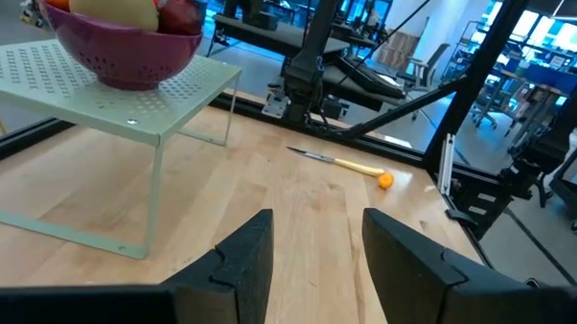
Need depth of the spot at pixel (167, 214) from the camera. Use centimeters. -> 40.7 centimeters.
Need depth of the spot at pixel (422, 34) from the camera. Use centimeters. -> 456.1 centimeters.
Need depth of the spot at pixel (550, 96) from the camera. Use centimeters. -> 398.9 centimeters.
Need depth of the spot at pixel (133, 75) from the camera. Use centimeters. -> 30.6 centimeters.
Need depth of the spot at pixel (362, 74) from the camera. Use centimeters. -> 114.3 centimeters.
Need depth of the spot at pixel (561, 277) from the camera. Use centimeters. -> 214.4 centimeters.
